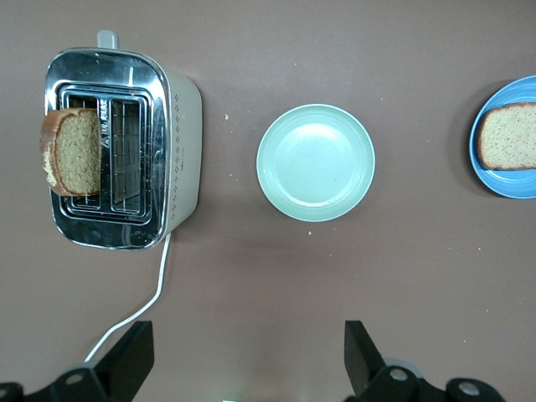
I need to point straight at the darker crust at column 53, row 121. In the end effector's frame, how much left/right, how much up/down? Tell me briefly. You'd move 9.0 inches left and 5.4 inches up.
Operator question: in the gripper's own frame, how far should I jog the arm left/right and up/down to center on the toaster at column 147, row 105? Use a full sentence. It's 5.4 inches left and 6.3 inches up in the gripper's frame.
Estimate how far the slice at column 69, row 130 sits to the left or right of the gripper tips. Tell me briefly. Should be 8.6 inches left.
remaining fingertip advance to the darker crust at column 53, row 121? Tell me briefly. About 7.9 inches.
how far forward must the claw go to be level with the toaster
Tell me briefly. Approx. 9.2 inches.
